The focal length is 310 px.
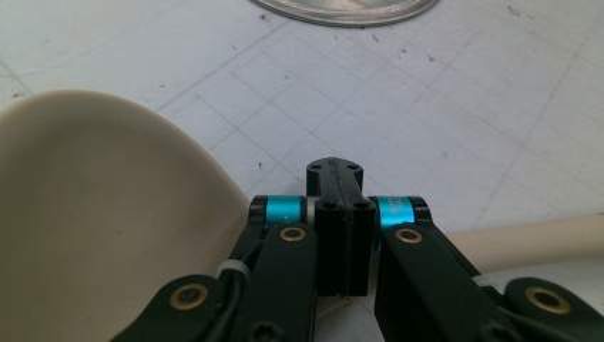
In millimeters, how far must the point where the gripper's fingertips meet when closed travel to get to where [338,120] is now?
34

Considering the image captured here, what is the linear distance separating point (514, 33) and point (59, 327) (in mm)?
232

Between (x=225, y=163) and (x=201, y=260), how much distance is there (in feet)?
0.117

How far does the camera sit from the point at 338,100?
136 mm

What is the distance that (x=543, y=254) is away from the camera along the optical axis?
91 mm

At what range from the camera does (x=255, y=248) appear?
0.072 m

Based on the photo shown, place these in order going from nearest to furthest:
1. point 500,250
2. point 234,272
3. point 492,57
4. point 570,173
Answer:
point 234,272
point 500,250
point 570,173
point 492,57

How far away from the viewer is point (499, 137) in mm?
135

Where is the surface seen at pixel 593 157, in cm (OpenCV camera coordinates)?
(12.7, -0.6, 13.3)

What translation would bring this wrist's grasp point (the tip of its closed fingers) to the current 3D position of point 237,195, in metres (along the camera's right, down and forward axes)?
(-0.030, 0.001, -0.017)

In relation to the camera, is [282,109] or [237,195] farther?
[282,109]

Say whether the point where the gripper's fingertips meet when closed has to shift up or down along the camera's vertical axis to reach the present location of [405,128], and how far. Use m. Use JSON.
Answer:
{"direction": "up", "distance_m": 0.024}

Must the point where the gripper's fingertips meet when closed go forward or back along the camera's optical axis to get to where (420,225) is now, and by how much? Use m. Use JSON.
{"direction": "back", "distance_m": 0.032}

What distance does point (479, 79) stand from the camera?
0.495 feet

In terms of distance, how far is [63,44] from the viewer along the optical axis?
0.139m

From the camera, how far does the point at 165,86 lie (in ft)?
0.430

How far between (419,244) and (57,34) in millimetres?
176

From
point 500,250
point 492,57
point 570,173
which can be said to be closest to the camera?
point 500,250

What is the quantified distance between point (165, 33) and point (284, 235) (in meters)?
0.127

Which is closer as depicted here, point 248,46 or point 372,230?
point 372,230

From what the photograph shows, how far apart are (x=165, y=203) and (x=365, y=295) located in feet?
0.209

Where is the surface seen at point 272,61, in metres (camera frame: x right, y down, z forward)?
(-0.013, -0.050, 0.143)

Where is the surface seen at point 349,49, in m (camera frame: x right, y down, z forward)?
(0.024, -0.060, 0.152)

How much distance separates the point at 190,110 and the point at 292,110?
4.2 centimetres

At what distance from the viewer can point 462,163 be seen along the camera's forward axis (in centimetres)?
12.7

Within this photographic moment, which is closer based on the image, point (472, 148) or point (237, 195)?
point (237, 195)

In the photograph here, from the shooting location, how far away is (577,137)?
0.138 meters
